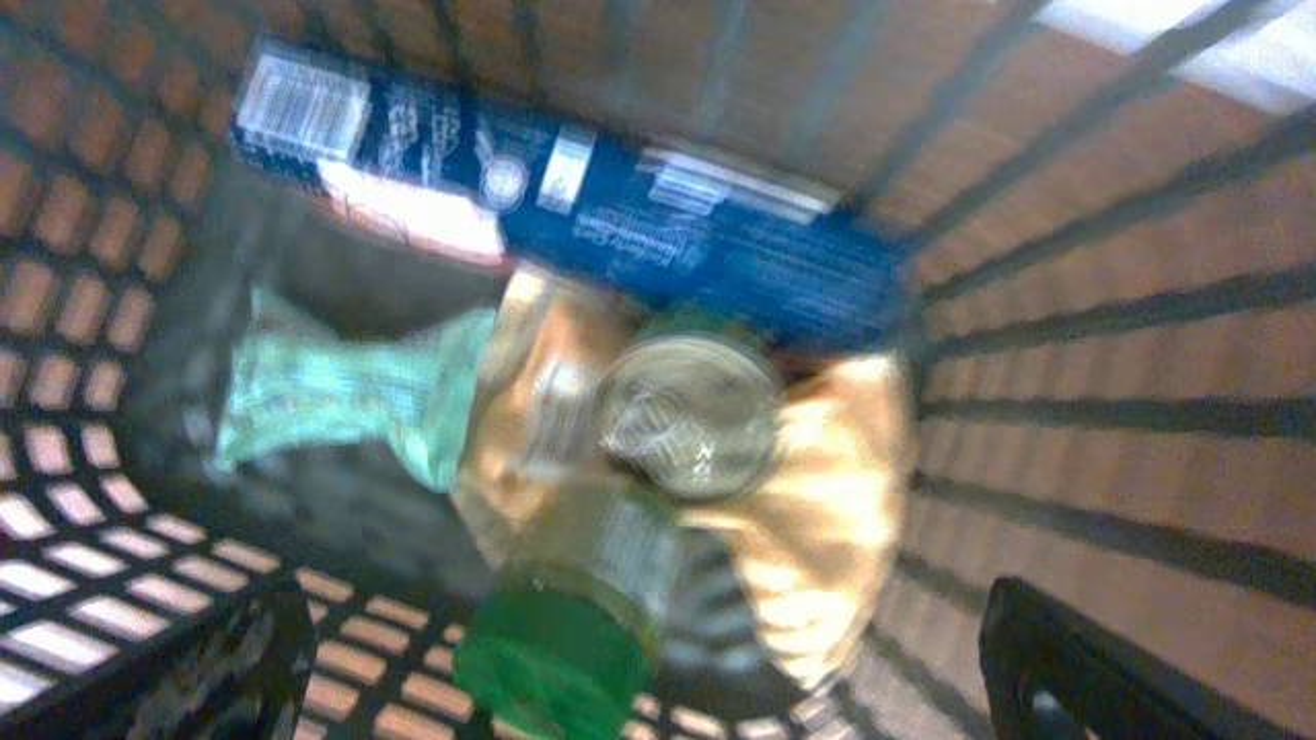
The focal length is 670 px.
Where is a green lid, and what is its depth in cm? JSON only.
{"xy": [550, 669], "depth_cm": 21.4}
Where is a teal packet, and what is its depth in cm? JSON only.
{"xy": [321, 389], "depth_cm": 27.9}
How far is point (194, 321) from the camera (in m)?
0.318
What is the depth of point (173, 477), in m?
0.314
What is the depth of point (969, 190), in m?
0.238
